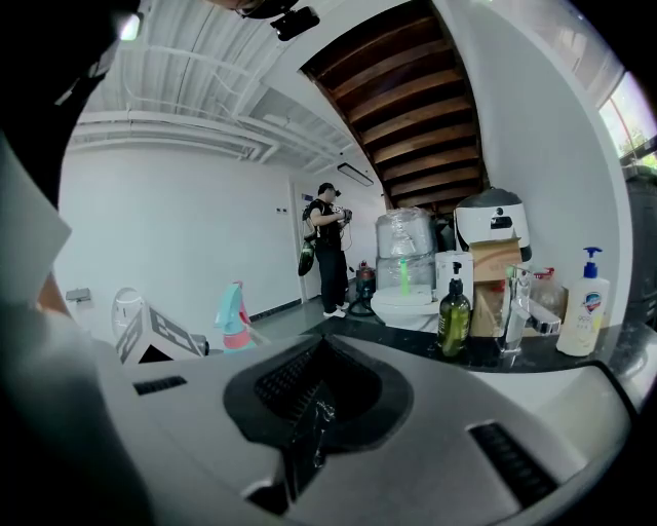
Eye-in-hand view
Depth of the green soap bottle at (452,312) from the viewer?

22.4 cm.

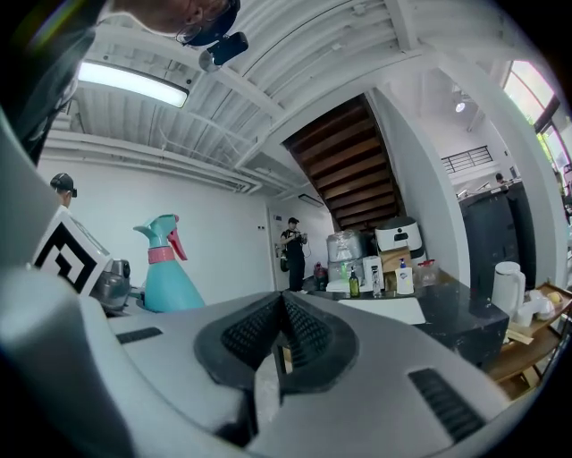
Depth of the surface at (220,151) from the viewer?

192.2 cm.

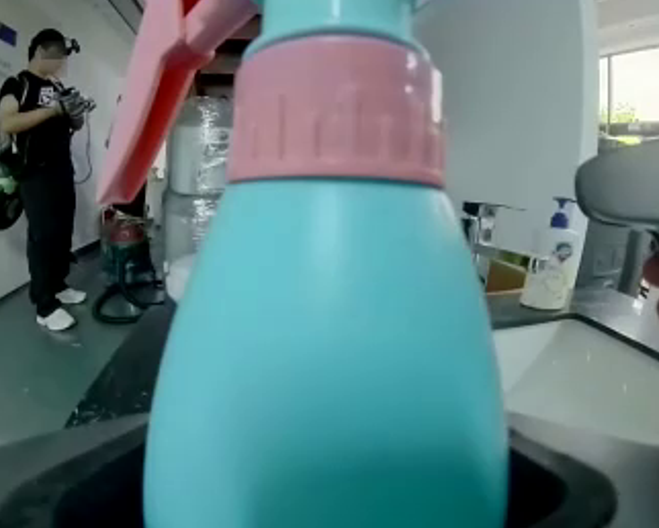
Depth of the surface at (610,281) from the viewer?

108.1 cm.

